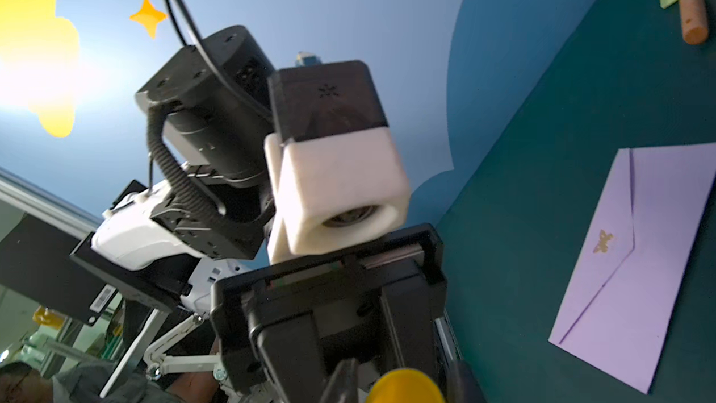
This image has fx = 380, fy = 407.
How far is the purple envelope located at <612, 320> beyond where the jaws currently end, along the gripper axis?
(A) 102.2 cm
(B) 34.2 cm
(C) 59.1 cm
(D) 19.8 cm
D
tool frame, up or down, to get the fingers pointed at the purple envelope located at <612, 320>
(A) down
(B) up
A
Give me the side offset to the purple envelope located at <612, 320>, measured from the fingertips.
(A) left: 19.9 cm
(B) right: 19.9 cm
B
